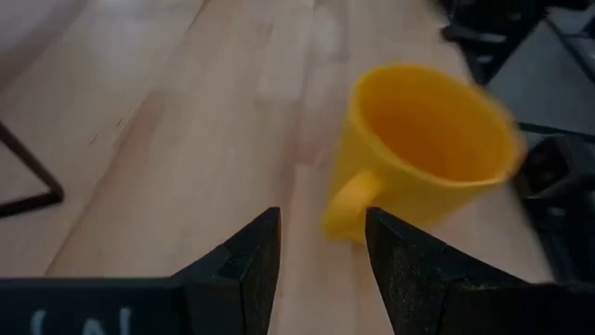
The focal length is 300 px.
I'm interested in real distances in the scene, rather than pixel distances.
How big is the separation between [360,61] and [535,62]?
2.539 m

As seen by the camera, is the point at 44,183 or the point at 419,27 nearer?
the point at 44,183

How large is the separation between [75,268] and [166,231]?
0.172 feet

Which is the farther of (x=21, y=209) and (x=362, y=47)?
(x=362, y=47)

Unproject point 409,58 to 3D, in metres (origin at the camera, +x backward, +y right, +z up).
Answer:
(-0.366, 0.134, 0.137)

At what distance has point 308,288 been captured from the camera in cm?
18.9

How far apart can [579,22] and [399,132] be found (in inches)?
127.22

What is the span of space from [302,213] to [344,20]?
29.1 centimetres

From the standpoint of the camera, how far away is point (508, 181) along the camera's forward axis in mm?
270

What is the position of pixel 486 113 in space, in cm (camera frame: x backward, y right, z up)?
(-17.1, 10.7, 3.2)

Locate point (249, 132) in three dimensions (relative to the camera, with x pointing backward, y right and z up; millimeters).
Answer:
(-257, -43, 32)

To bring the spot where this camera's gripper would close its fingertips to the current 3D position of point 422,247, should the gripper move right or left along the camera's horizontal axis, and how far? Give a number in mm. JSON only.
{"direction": "right", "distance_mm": 20}

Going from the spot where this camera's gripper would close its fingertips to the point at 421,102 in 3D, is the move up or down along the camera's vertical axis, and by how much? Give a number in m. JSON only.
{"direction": "up", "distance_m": 0.062}

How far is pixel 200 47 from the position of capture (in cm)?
31.5

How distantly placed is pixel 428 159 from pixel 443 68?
209 millimetres

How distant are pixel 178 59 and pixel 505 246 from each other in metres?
0.335

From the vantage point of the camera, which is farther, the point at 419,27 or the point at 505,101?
the point at 505,101

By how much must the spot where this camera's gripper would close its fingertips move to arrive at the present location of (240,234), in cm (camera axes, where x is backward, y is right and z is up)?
(2.8, -2.6, 0.2)

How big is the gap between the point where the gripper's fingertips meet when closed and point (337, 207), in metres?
0.030

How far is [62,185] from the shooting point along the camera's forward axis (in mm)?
203

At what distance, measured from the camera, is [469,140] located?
0.593 ft

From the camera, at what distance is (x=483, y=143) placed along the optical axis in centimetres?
17.1

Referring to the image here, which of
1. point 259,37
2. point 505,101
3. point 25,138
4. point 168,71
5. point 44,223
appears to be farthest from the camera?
point 505,101

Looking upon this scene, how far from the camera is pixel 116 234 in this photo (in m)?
0.190

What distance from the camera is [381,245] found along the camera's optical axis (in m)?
0.089

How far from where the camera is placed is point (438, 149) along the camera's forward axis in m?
0.202

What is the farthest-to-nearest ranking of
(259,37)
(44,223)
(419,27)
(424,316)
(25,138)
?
(419,27), (259,37), (25,138), (44,223), (424,316)
